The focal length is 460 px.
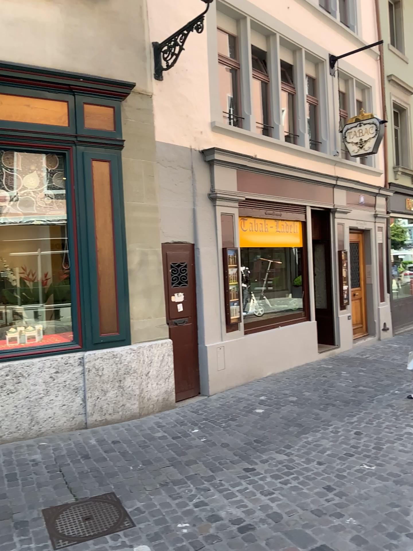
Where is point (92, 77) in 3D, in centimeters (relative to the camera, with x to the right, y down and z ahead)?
(-120, -205, 480)

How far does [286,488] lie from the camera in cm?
330

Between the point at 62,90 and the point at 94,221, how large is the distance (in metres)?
1.33

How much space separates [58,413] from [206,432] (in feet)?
4.90

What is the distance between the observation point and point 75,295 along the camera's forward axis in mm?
4707

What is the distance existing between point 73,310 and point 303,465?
2.66 metres

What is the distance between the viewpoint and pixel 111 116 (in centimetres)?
497

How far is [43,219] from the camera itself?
15.5 ft

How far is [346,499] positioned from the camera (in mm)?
3148

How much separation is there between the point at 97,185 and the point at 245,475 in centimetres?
316

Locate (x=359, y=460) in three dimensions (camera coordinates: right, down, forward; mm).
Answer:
(1234, 1516, 3732)

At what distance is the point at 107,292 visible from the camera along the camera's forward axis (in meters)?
4.87

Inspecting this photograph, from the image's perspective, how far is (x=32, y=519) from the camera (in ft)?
9.90

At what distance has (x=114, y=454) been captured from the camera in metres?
3.98

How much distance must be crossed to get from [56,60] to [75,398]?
3460 mm

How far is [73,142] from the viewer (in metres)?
4.68

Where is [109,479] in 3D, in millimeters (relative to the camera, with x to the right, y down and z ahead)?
(-746, 1574, 3512)

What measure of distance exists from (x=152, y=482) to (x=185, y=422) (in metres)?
1.26
